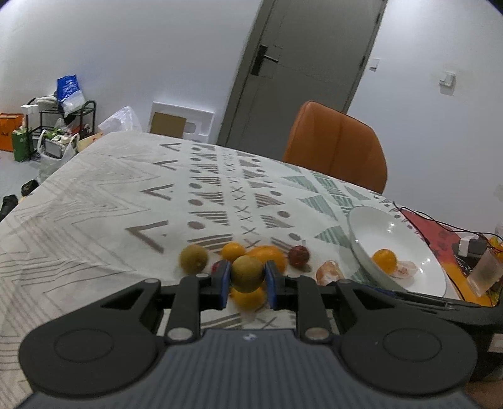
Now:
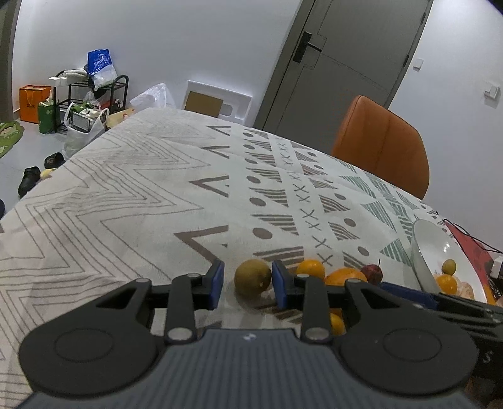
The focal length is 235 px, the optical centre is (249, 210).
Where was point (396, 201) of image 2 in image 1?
[341, 194]
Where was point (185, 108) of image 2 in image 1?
[150, 128]
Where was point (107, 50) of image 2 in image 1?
[75, 76]
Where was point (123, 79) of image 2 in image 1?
[91, 104]
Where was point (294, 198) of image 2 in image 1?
[230, 197]
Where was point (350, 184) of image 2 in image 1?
[291, 183]
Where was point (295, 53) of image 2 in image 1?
[252, 67]
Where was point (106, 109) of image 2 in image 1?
[76, 135]
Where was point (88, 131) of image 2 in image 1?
[60, 157]
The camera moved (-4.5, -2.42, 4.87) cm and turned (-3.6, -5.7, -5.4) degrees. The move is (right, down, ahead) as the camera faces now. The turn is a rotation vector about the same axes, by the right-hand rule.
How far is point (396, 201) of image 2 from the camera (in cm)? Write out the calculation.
Same point in image 1: (341, 194)
Lens distortion: too large to triangulate
Estimated depth ≈ 39.7 cm
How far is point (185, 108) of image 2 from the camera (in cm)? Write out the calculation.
Same point in image 1: (150, 128)
Lens distortion: too large to triangulate
Estimated depth ≈ 146.9 cm
